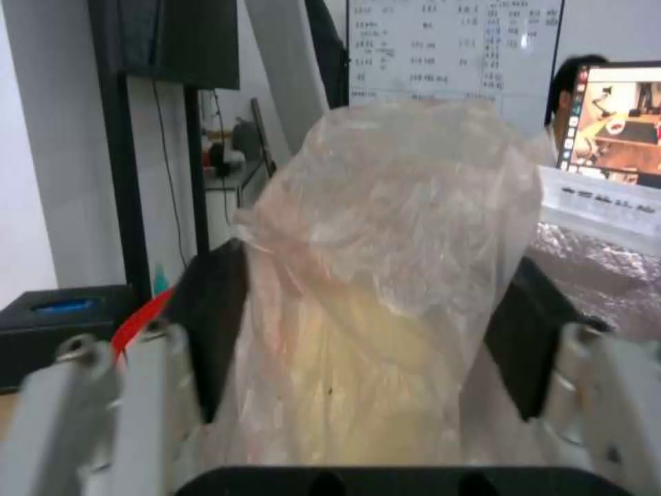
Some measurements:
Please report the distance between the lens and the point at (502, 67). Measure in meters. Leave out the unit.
2.664

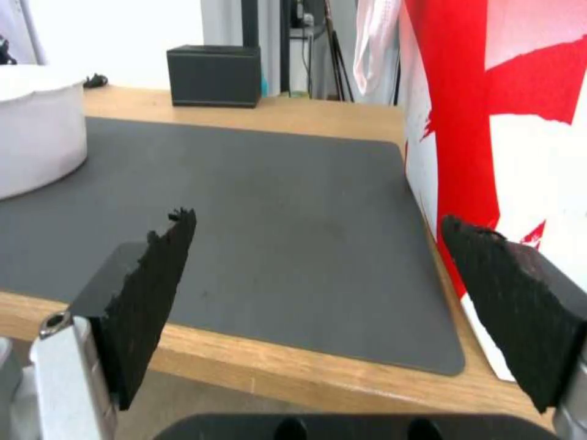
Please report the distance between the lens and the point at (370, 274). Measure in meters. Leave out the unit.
0.295

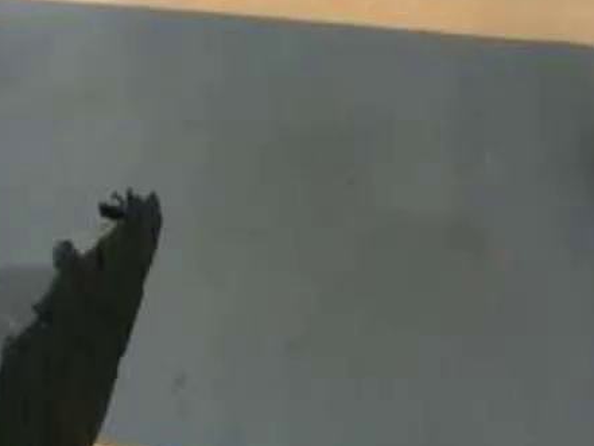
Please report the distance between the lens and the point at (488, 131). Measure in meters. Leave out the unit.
0.422

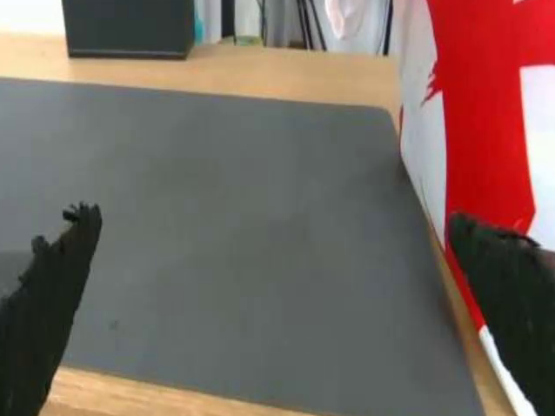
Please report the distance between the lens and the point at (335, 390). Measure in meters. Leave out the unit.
0.239

